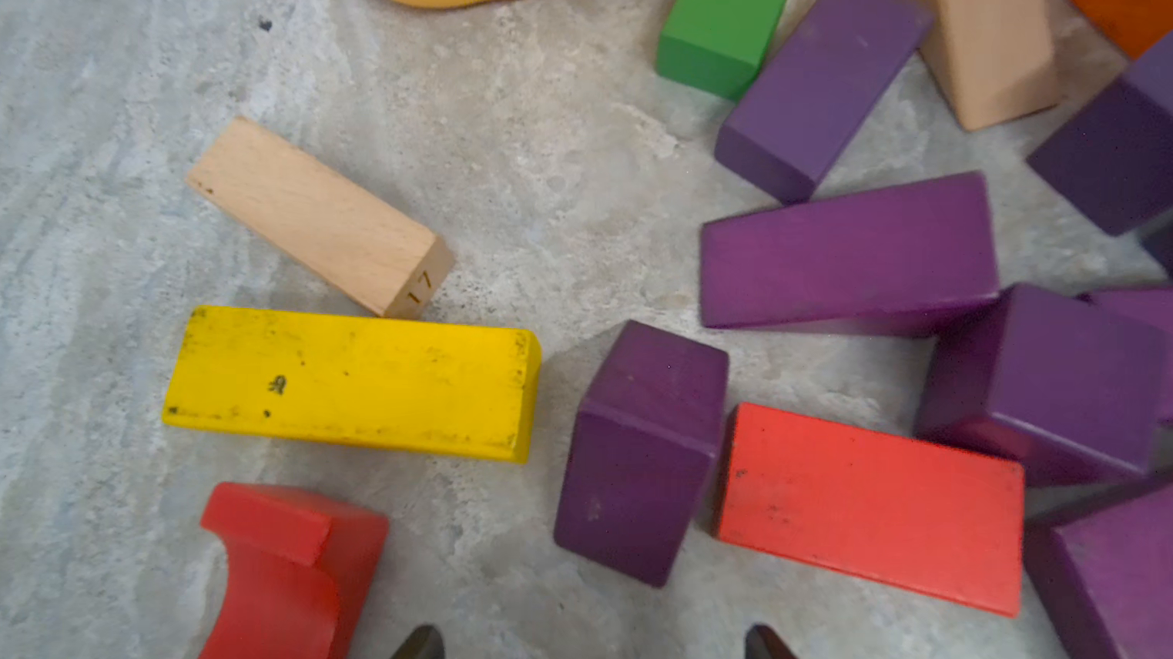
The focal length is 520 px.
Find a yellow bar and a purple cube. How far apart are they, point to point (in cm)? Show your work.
Yellow bar: at (350, 383), depth ≈ 12.5 cm
Purple cube: at (639, 453), depth ≈ 10.7 cm
Offset across the image ≈ 6.9 cm
Depth offset = 12.5 - 10.7 = 1.8 cm
Total distance = sqrt(offset across the image^2 + depth offset^2) = sqrt(6.9^2 + 1.8^2) = 7.1 cm
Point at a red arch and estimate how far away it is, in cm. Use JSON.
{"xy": [250, 643], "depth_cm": 11.3}
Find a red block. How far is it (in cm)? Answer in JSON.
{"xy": [871, 508], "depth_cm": 11.0}
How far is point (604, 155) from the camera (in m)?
0.153
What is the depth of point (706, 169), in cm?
15.0
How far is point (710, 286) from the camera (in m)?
0.138
